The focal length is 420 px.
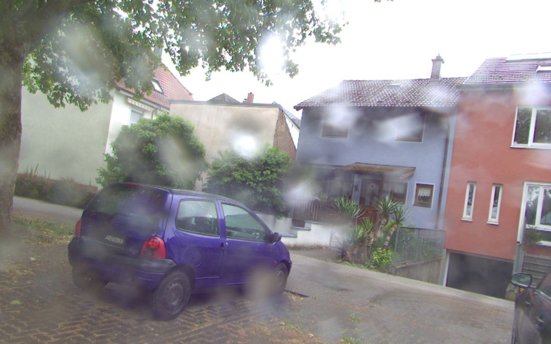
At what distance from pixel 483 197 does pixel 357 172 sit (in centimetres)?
473

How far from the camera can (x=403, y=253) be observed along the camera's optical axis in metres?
10.9

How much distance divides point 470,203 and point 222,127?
42.4ft

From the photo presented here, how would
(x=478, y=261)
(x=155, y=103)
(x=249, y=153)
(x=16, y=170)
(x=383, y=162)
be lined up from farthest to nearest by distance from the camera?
(x=155, y=103) > (x=249, y=153) > (x=383, y=162) > (x=478, y=261) > (x=16, y=170)

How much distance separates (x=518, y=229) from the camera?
1447 cm

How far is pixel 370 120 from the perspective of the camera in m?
18.1

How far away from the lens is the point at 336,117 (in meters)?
19.1

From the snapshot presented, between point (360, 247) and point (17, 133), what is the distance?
29.5 ft

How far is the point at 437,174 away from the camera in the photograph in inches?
640

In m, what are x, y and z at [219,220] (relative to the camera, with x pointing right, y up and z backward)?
(-0.72, -0.60, -5.32)

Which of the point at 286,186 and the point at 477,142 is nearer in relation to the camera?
the point at 477,142

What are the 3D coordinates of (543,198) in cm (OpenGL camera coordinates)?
(930, -88, -1413)

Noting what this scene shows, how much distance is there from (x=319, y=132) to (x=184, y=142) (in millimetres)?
6092

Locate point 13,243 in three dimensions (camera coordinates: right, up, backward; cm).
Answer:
(-475, -125, -761)

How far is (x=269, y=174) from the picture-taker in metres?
17.7

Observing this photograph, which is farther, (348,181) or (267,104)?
(267,104)

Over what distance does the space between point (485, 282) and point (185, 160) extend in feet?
42.3

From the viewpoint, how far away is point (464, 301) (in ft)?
26.1

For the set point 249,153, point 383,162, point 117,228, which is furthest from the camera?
point 249,153

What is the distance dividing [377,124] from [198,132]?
10.4 metres

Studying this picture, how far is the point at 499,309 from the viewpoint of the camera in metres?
7.67

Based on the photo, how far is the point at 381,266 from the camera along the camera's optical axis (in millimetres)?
10930
